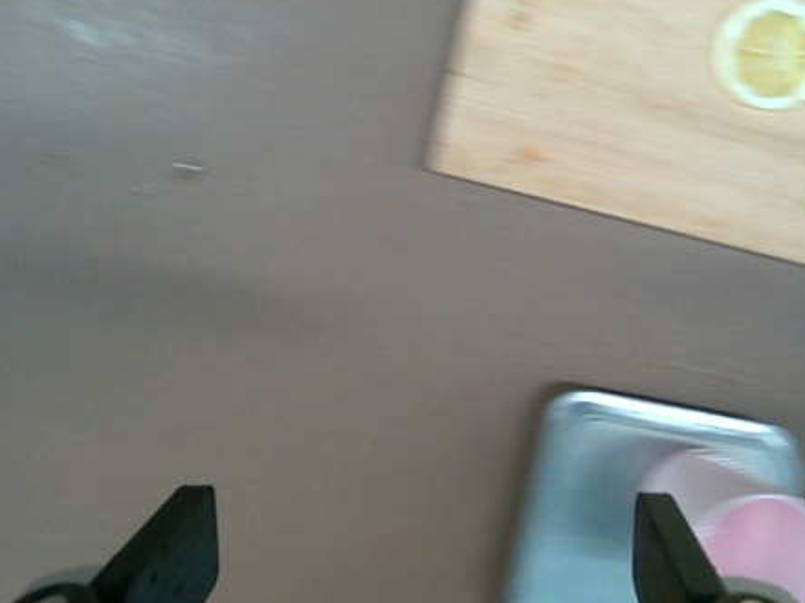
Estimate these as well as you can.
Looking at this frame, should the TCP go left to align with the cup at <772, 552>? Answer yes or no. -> no
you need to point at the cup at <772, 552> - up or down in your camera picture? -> down
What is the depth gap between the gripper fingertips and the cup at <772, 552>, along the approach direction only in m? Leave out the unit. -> 0.167
